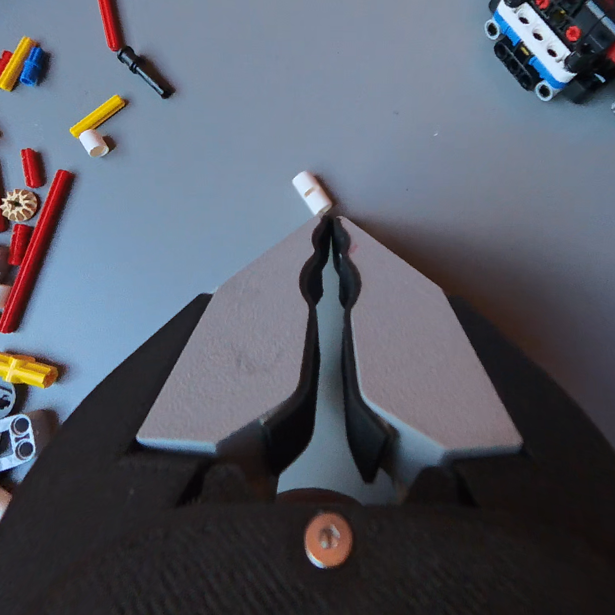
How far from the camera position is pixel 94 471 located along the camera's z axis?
66 millimetres

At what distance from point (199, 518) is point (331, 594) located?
19mm

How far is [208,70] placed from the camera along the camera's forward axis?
0.158 meters

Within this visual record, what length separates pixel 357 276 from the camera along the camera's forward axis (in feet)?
0.330

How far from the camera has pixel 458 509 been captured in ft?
0.182

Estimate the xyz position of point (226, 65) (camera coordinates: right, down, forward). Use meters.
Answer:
(-0.033, -0.100, 0.157)

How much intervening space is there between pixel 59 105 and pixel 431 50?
0.503 ft

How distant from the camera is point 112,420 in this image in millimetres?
73

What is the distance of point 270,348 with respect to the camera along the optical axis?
84mm

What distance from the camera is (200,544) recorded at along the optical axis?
0.179ft

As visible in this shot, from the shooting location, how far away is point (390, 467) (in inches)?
3.00

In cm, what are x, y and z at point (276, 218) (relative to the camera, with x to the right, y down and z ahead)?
(-1.2, -3.5, 15.4)

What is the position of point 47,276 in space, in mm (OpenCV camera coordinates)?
(-98, -14, 159)

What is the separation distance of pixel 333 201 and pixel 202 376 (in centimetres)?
9.6

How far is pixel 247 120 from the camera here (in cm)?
15.6

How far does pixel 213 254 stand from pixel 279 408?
96 millimetres
